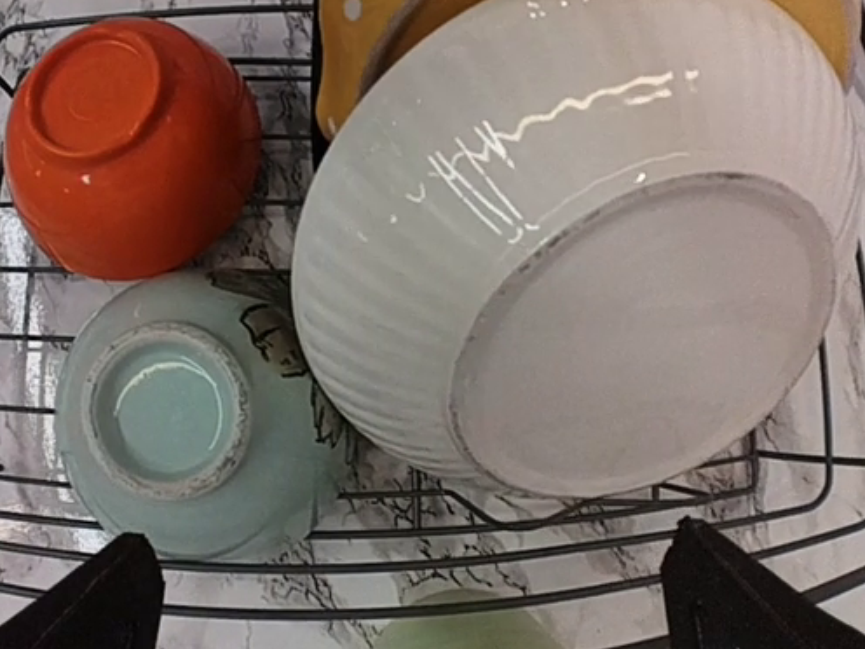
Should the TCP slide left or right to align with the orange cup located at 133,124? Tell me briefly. Relative to the gripper, the orange cup located at 133,124 is on the left.
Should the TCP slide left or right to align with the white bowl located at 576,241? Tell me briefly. Relative to the gripper, the white bowl located at 576,241 is on the right.
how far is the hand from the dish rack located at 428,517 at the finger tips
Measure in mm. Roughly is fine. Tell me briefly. The separation between the fingertips and the dish rack located at 428,517 measures 154 millimeters.
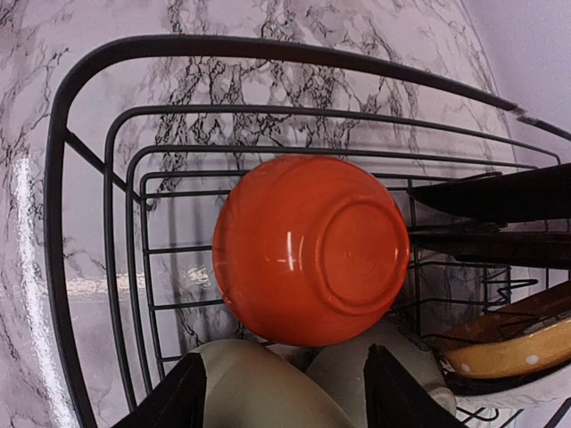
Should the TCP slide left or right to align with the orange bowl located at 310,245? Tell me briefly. Relative to the gripper, the orange bowl located at 310,245 is on the right.
